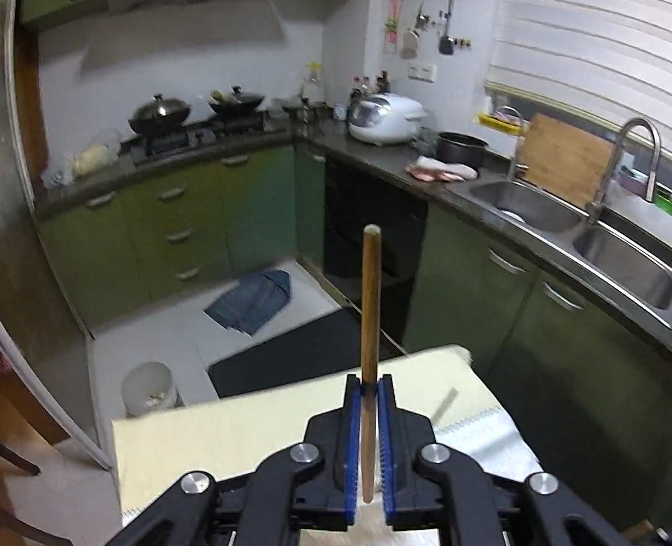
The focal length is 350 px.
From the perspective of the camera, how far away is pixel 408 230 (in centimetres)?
117.6

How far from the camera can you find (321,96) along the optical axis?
205.9 cm

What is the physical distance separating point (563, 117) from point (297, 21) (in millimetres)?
1646

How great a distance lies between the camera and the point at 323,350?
1.53 m

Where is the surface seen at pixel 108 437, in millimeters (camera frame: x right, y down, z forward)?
(-966, 646, 1096)

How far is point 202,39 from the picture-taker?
4.998 ft

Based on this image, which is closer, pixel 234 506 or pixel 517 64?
pixel 234 506

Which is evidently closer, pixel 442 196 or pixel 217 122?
pixel 442 196

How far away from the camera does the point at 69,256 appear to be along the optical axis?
48.85 inches

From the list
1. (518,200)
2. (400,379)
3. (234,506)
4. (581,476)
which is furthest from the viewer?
(518,200)

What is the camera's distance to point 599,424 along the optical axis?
0.68 m

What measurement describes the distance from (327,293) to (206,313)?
2.181 ft

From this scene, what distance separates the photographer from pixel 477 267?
0.96 m

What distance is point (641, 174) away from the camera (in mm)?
874

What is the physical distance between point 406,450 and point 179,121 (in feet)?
5.78

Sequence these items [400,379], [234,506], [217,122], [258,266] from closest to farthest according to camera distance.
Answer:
[234,506] → [400,379] → [217,122] → [258,266]

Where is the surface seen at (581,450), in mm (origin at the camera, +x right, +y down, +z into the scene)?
(727, 523, 744)

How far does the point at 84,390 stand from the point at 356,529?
1383 millimetres

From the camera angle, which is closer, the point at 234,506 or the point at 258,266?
the point at 234,506

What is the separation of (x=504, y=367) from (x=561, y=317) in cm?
29.1

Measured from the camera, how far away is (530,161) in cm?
116.9

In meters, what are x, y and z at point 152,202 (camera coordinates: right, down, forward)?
(-0.830, -0.326, 1.390)

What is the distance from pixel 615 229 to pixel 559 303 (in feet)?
1.73
